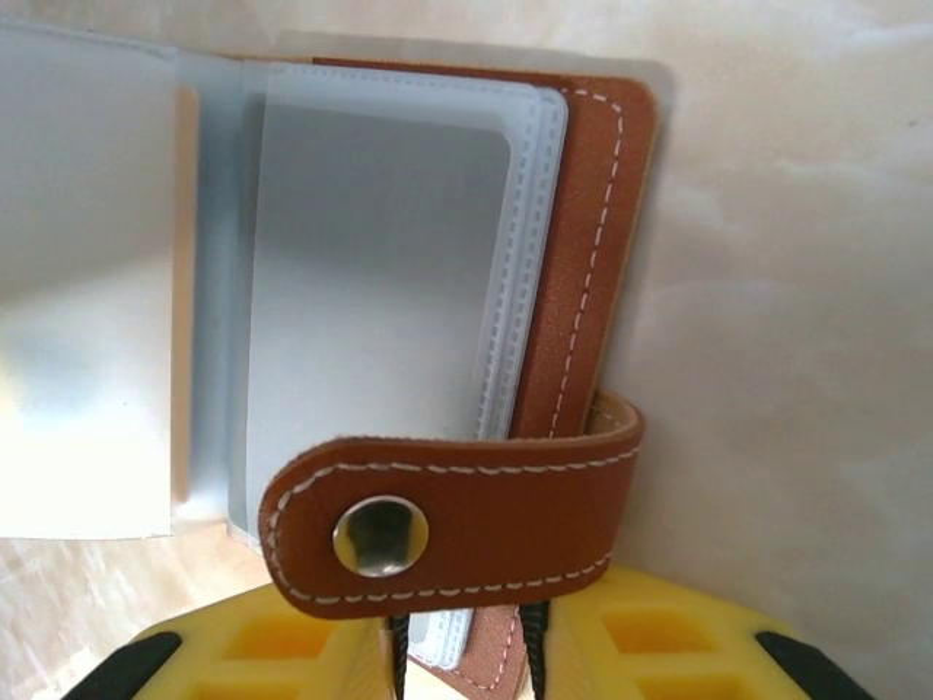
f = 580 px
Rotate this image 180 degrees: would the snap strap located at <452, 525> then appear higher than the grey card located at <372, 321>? Yes
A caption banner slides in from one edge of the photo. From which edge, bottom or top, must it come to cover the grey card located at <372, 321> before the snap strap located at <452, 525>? Top
